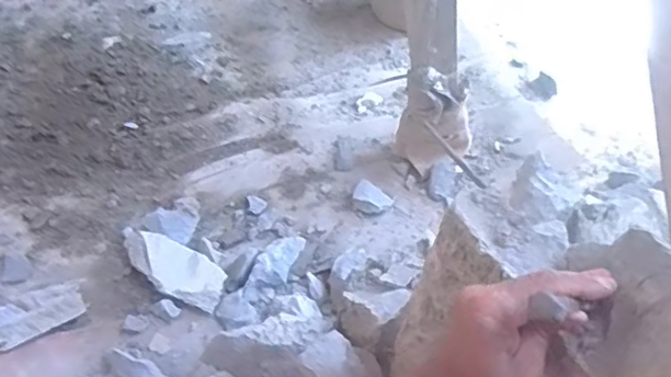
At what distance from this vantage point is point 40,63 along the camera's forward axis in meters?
1.376

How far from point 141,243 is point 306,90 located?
504 mm

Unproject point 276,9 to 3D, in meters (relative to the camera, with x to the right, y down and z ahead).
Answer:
(-0.143, -0.438, 1.530)

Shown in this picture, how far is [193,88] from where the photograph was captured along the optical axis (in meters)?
1.325

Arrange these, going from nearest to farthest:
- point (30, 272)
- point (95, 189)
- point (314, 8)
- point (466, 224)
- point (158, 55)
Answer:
point (466, 224) → point (30, 272) → point (95, 189) → point (158, 55) → point (314, 8)

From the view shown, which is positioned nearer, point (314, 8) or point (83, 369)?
point (83, 369)

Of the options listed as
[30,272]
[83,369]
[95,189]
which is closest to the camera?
[83,369]

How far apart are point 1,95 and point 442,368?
1.204 metres

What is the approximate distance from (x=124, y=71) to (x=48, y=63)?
17.5 centimetres

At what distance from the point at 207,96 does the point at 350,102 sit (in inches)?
11.75

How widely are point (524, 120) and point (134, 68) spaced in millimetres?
847

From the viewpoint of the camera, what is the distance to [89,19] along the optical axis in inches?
56.55

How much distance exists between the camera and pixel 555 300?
15.56 inches

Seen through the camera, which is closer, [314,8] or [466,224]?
[466,224]

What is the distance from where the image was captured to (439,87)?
1.072 meters

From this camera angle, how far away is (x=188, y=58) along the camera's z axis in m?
1.401

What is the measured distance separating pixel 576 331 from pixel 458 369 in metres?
0.109

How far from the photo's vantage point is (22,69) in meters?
1.356

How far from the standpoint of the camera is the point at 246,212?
112.9 cm

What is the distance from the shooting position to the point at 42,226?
1.076 m

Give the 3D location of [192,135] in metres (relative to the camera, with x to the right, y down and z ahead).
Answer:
(-0.280, -0.104, 1.227)

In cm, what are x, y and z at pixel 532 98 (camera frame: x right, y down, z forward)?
(43.7, -20.1, 139.0)

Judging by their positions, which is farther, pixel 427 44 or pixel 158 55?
pixel 158 55
